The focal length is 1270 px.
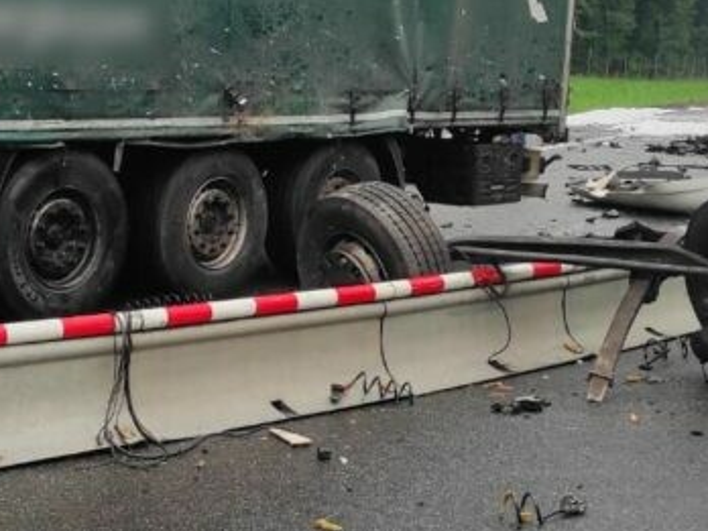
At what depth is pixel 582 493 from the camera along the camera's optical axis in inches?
179

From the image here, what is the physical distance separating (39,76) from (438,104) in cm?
343

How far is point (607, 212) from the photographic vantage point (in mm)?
12393

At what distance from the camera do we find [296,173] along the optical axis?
811 cm

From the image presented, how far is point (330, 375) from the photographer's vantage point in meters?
5.47

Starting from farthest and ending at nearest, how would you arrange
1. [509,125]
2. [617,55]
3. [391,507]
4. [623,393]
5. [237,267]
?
1. [617,55]
2. [509,125]
3. [237,267]
4. [623,393]
5. [391,507]

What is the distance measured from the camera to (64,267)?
6845 mm

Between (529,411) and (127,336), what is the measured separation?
1.83 metres

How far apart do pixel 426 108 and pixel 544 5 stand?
1.60 metres

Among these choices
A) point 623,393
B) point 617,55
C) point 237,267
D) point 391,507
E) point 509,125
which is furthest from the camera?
point 617,55

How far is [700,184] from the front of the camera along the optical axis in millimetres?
11143

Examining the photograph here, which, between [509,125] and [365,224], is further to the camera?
[509,125]

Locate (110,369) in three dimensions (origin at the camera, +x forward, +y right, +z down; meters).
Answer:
(4.81, -0.93, 0.40)

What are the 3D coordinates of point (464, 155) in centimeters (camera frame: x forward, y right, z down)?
(945, 81, -82)

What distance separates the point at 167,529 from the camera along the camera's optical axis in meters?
4.03

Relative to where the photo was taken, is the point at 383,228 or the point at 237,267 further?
the point at 237,267

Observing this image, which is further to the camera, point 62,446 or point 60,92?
point 60,92

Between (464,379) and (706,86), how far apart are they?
5951 cm

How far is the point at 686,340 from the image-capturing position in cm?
652

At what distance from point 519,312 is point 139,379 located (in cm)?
216

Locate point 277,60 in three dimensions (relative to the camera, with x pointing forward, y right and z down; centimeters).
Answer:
(758, -46, -124)

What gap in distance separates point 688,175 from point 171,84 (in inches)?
268

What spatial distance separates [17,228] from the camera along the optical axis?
21.0 feet
